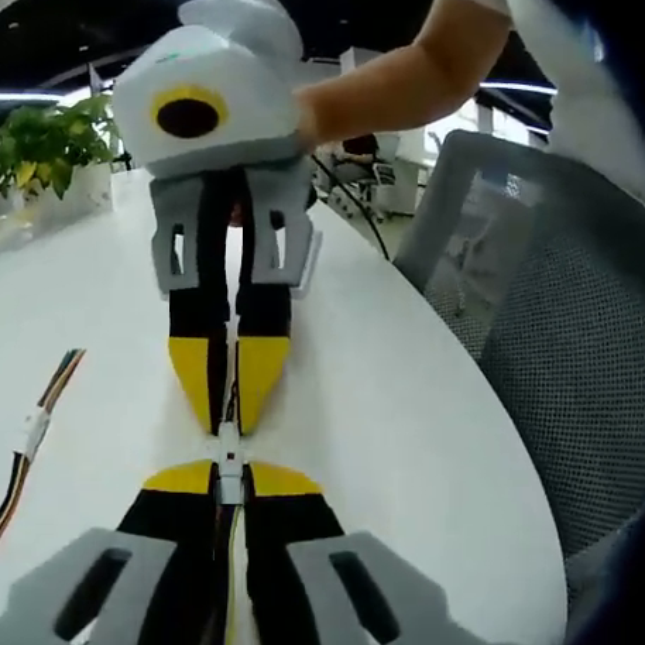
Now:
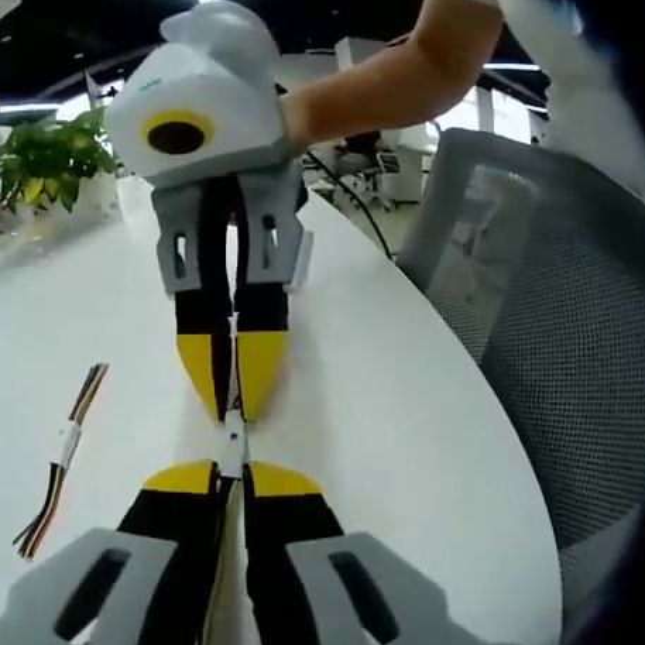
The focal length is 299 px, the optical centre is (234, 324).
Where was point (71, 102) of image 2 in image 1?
[72, 94]
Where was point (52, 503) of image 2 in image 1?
[14, 496]
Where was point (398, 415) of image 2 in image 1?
[400, 416]
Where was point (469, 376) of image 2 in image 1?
[472, 381]
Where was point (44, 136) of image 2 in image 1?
[42, 120]
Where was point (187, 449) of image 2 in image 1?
[164, 445]
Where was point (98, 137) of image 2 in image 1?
[95, 125]
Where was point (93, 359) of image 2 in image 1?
[70, 344]
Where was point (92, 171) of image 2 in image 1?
[87, 159]
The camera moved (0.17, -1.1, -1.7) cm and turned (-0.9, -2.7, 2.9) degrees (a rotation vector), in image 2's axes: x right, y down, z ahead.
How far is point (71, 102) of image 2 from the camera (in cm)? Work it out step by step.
In image 1: (72, 94)
Lens distortion: too large to triangulate
Estimated depth ≈ 374.5 cm
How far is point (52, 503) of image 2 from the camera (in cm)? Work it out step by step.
In image 1: (14, 496)
Lens distortion: too large to triangulate
Estimated depth ≈ 12.5 cm
